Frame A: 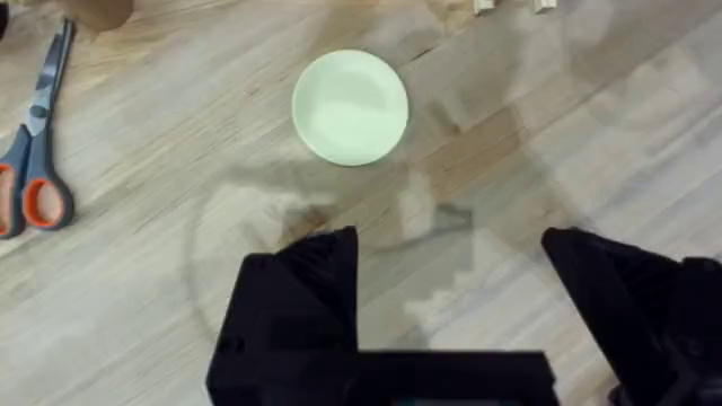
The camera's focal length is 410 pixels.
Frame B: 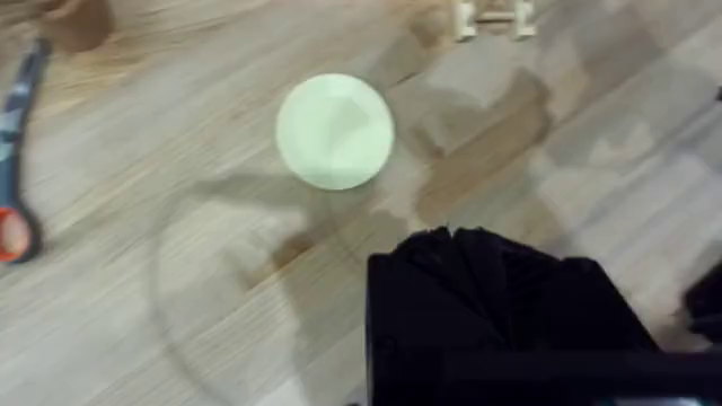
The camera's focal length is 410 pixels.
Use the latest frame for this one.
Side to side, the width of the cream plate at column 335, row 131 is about 11.9 cm.
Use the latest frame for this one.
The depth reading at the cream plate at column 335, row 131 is 40.8 cm.
